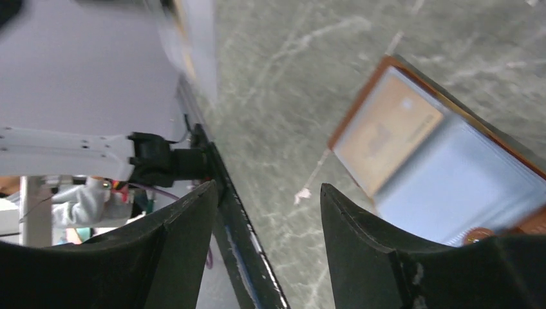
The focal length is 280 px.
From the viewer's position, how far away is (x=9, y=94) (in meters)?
0.58

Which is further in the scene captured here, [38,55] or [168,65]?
[168,65]

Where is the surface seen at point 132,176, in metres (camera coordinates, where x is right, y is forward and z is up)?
(-0.241, 0.459, -0.039)

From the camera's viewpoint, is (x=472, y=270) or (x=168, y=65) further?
(x=168, y=65)

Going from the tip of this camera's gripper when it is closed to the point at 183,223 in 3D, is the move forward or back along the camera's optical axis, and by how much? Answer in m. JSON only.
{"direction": "back", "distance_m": 0.052}

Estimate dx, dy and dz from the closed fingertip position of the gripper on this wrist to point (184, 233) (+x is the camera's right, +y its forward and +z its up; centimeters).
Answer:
(-2.7, -5.1, -1.0)

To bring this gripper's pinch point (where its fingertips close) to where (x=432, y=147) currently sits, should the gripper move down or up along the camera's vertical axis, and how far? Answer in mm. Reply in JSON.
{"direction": "up", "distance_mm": 23}

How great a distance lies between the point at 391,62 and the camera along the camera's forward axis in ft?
0.75

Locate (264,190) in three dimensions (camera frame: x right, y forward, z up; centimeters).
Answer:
(-2.0, 39.9, -5.4)

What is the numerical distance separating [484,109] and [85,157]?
0.48 meters

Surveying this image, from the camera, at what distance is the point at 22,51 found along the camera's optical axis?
1.775 feet

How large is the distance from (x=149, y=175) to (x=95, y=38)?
1.114 ft

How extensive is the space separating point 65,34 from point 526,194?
738mm

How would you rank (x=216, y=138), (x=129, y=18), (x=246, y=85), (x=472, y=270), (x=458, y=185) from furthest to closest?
1. (x=129, y=18)
2. (x=216, y=138)
3. (x=246, y=85)
4. (x=458, y=185)
5. (x=472, y=270)

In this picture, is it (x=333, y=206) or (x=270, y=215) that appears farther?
(x=270, y=215)

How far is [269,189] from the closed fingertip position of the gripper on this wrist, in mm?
241

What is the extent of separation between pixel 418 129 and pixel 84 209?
4.914 ft

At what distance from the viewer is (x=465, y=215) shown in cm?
17.8

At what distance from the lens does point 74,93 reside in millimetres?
633

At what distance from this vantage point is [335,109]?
28.9 cm

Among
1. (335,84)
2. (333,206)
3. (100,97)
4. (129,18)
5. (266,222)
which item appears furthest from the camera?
(100,97)

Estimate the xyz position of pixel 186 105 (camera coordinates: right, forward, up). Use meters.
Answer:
(-0.229, 0.696, 0.118)

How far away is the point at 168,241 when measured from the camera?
84mm

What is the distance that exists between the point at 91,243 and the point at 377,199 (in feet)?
0.69

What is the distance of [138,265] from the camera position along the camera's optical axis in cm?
6.6

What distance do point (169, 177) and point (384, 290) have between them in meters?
0.49

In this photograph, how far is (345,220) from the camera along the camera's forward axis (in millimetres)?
92
